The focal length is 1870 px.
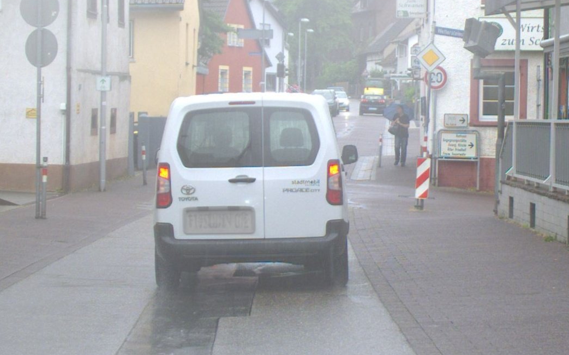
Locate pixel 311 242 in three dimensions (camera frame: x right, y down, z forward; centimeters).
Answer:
(24, 56, 1637)

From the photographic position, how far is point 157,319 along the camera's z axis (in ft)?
54.0

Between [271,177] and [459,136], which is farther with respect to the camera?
[459,136]

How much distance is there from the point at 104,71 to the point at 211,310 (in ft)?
75.1

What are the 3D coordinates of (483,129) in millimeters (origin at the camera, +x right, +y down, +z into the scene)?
(4792, -1140, 45139)

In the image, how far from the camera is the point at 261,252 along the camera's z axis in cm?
1631

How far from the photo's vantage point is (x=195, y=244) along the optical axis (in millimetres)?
16377

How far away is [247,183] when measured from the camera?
16.4 metres

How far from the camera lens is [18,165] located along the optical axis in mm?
38113

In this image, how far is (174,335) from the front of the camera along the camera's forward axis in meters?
16.3

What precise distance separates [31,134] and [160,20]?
53.0 feet

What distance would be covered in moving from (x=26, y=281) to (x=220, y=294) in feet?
7.18

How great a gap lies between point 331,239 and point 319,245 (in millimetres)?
142

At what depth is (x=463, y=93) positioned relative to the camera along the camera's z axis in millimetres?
45417

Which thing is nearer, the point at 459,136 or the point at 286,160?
the point at 286,160

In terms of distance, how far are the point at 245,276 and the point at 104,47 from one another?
23.3 meters

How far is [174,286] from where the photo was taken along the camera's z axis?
16398mm

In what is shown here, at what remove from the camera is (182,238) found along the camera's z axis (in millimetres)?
16345

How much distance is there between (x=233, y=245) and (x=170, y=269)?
596 mm

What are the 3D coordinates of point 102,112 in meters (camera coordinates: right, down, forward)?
(-3.79, -1.34, 39.01)
